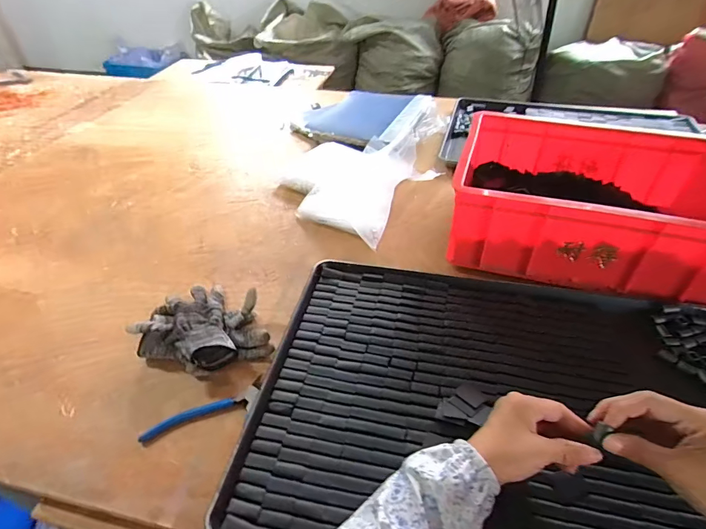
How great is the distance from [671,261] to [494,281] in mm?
238

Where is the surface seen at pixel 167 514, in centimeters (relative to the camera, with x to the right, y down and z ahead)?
(-18.6, 25.3, 41.6)

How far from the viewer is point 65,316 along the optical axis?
623mm

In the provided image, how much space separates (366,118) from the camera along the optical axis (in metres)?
1.064

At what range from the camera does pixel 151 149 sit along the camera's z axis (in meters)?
1.057

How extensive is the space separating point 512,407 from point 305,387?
9.49 inches

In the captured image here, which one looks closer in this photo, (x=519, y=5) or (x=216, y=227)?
(x=216, y=227)

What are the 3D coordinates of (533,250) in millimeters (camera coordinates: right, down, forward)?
(274, -21, 607)

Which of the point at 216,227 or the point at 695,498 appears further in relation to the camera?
the point at 216,227

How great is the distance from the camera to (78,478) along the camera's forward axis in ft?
1.451

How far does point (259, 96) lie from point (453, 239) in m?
1.000

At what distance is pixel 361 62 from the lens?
2.678 m

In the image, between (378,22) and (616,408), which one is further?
(378,22)

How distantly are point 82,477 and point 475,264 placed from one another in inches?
22.68

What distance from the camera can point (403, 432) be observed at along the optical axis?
0.448m

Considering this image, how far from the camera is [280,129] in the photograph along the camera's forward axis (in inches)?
43.95

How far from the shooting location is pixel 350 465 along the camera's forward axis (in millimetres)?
429

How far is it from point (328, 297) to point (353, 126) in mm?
610

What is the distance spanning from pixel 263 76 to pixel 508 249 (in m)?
1.333

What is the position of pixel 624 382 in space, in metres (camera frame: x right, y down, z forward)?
(0.336, 0.145, 0.493)

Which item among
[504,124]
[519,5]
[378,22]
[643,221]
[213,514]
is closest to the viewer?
[213,514]

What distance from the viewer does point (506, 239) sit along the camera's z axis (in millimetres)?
607

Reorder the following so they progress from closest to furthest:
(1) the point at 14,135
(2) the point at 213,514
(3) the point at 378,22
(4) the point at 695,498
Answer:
(4) the point at 695,498 < (2) the point at 213,514 < (1) the point at 14,135 < (3) the point at 378,22
